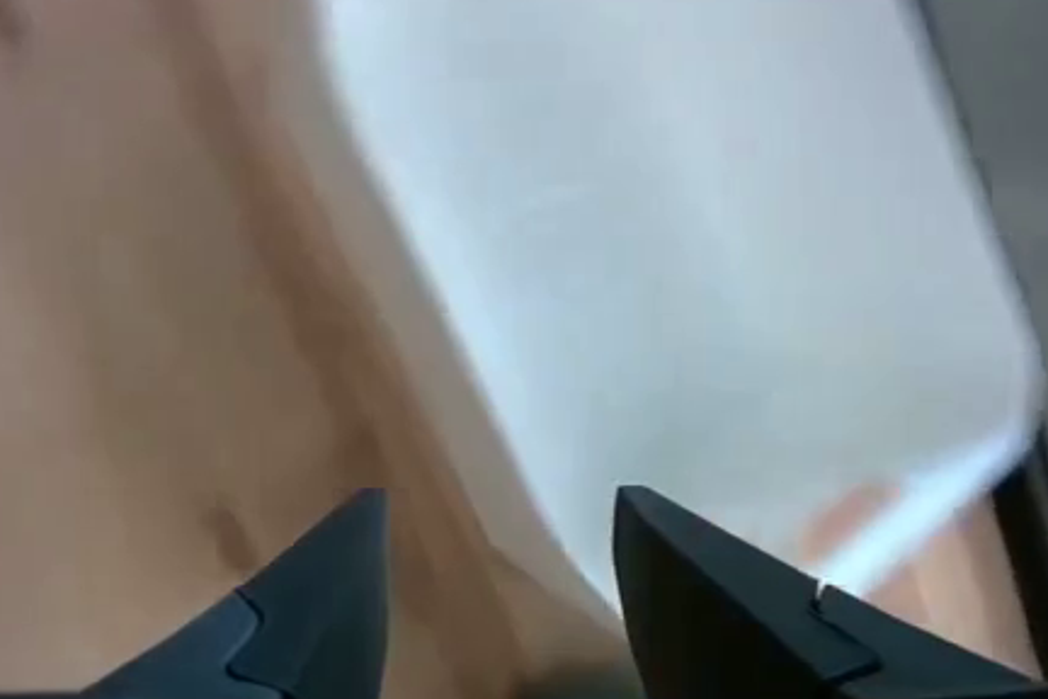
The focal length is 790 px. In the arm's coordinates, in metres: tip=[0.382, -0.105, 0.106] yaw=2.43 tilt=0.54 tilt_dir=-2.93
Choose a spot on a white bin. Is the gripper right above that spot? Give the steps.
White bin: pixel (692, 256)
Going straight down, the gripper lands at: (340, 487)
Error right in the picture ~ 0.119 m
Error up in the picture ~ 0.075 m
Picture right, in the arm's axes = (cos(yaw), sin(yaw)) = (cos(2.43), sin(2.43)) = (-0.757, 0.653)
Picture up, in the arm's axes = (-sin(yaw), cos(yaw)) = (-0.653, -0.757)
Move = error right * picture right + error up * picture up = 0.119 * (-0.757, 0.653) + 0.075 * (-0.653, -0.757) = (-0.139, 0.021) m
Goal = tip + move = (0.382, -0.105) + (-0.139, 0.021) = (0.243, -0.084) m
Distance to move = sqrt((-0.139)**2 + 0.021**2) = 0.141 m
Lined up (within 0.02 m)? 0.141 >= 0.02, so no
